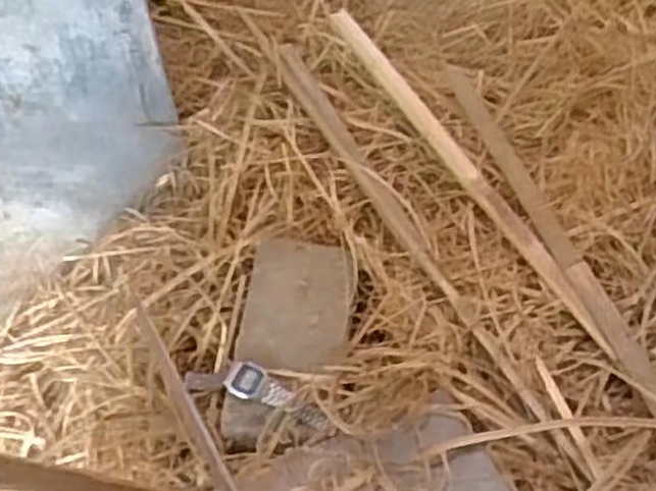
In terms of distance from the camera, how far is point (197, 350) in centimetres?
77.3

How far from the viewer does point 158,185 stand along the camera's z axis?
87.2 cm

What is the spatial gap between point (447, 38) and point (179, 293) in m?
0.475

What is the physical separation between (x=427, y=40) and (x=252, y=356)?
0.479m

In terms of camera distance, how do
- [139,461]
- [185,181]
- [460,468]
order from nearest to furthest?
1. [460,468]
2. [139,461]
3. [185,181]

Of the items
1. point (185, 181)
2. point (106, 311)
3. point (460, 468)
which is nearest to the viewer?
point (460, 468)

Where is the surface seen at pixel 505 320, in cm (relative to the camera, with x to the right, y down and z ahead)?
(17.2, 7.3, 77.0)

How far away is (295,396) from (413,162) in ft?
1.024

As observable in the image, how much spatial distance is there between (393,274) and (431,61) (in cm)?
30.9

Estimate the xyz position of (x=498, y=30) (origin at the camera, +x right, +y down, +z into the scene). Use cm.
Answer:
(20.4, -25.9, 95.4)

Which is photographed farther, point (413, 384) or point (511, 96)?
point (511, 96)

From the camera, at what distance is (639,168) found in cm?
74.5

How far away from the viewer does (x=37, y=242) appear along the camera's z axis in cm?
80.4

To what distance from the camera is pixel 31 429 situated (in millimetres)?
745

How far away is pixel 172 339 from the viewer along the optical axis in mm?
772

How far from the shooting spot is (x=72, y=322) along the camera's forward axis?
793mm

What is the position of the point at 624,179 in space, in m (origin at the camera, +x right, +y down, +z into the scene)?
(0.282, -0.063, 0.754)

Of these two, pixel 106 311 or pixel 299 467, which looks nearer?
pixel 299 467

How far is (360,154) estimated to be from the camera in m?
0.863

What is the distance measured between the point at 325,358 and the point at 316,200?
0.196 m

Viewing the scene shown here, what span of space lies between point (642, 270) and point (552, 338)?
0.345 feet

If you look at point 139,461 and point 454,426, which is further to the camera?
point 139,461

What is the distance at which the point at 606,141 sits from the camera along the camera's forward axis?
77.5 centimetres
